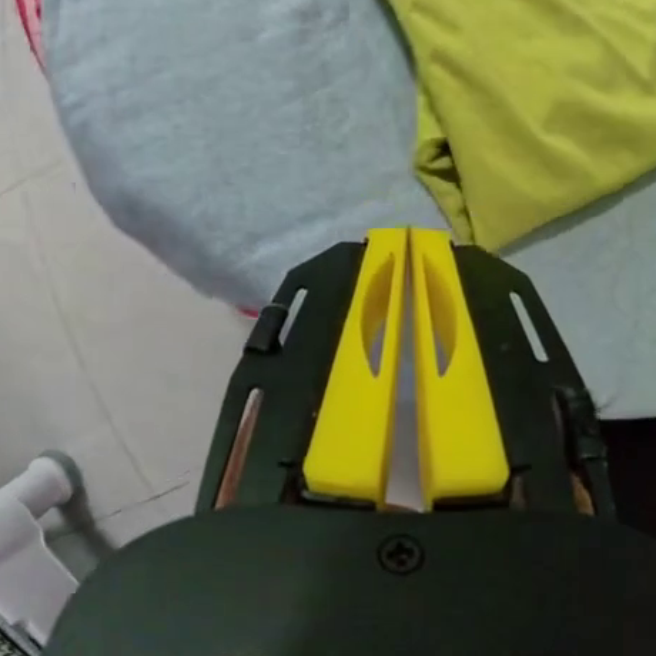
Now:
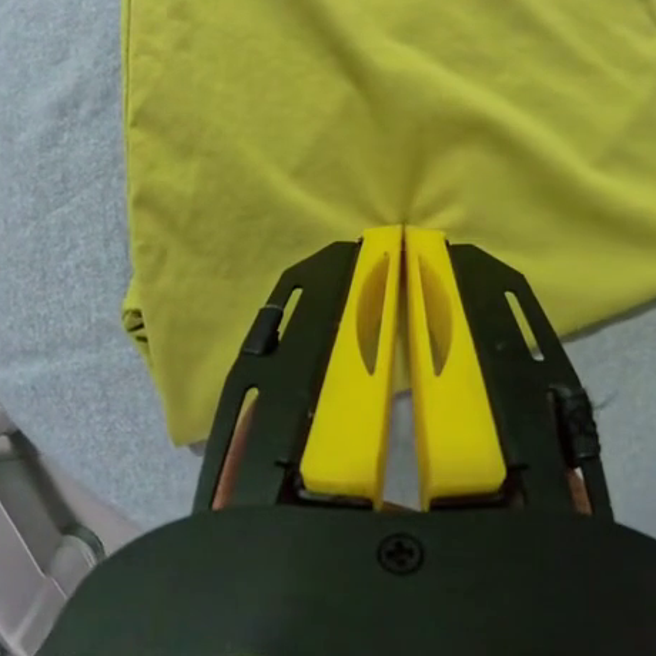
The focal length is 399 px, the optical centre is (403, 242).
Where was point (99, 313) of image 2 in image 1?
[385, 169]
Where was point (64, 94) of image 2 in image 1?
[305, 11]
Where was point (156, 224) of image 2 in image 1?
[453, 81]
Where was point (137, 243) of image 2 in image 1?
[441, 94]
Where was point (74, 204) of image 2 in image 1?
[343, 88]
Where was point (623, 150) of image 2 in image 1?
out of view
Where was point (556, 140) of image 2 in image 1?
[627, 51]
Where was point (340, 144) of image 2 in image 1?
[525, 49]
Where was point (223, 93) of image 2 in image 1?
[457, 10]
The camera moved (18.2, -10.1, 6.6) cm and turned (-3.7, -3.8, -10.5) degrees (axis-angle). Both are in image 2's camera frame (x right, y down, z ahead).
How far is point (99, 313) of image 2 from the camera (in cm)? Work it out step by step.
Same point in image 1: (385, 169)
Lens distortion: too large to triangulate
Depth ≈ 18.0 cm
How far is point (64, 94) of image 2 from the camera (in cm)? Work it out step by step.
Same point in image 1: (305, 11)
Lens distortion: too large to triangulate
Depth ≈ 17.8 cm
